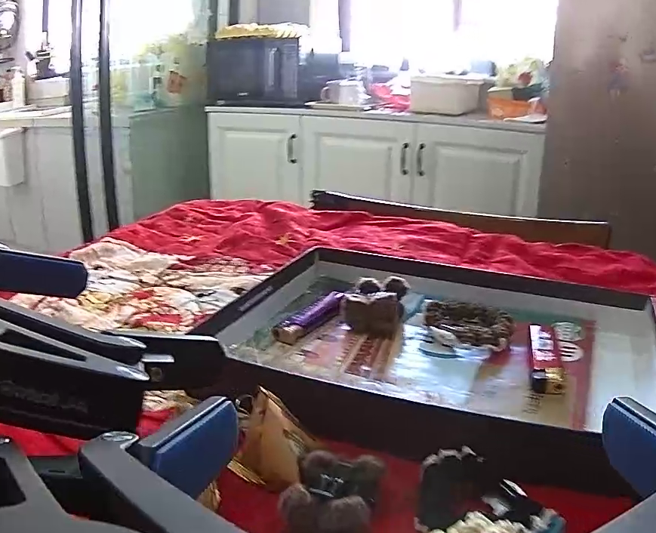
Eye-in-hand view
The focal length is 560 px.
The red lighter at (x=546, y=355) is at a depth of 38.3 cm.
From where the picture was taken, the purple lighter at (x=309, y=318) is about 45.8 cm away.
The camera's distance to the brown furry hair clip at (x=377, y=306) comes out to 44.3 cm.
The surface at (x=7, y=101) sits 328.4 cm from the camera.
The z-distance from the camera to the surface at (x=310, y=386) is 32.8 cm.
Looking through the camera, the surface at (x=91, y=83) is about 186.3 cm away.
